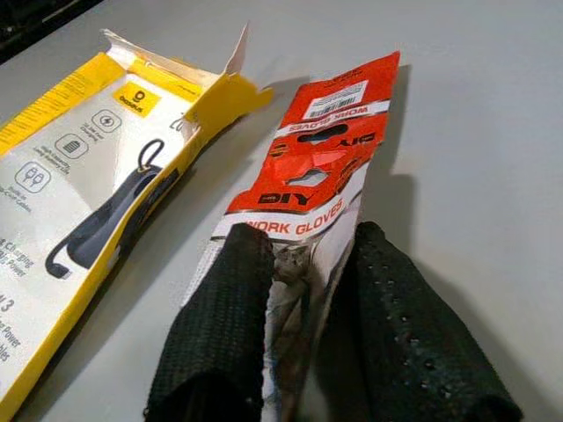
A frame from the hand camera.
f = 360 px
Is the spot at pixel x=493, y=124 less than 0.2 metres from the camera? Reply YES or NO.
YES

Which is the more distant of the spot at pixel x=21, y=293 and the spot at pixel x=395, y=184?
From the camera's viewpoint, the farther of the spot at pixel x=21, y=293 and the spot at pixel x=395, y=184 is the spot at pixel x=21, y=293.

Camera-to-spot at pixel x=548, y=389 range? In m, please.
The spot at pixel x=548, y=389 has a depth from the camera of 0.075 metres.

